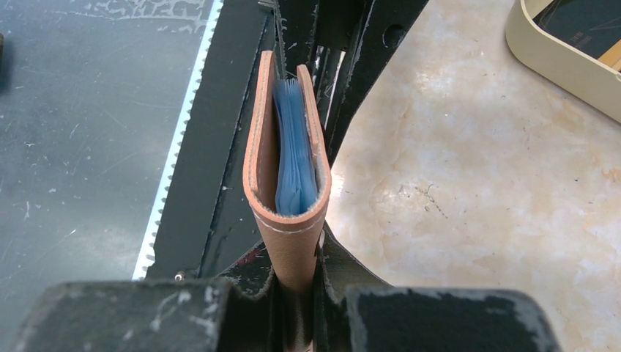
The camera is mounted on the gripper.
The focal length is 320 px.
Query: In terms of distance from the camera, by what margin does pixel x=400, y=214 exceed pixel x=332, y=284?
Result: Roughly 17.0 cm.
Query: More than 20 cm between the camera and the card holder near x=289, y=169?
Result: no
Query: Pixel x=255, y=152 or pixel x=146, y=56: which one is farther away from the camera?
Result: Probably pixel x=146, y=56.
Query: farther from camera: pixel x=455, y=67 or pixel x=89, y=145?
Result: Pixel x=89, y=145 is deeper.
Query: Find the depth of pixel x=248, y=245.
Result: About 26.9 cm from the camera.
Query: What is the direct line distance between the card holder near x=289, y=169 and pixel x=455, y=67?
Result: I'd say 22.4 cm.
